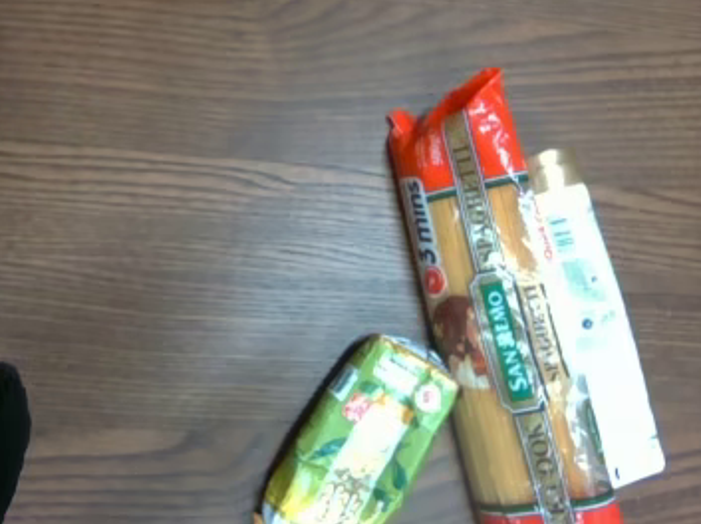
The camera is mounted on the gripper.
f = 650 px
Image vertical correction to aim the jaws at the green packet:
down
forward distance from fingertips along the gripper's pointing direction to the green packet:
0.169m
side offset from the jaws to the green packet:
left: 0.006m
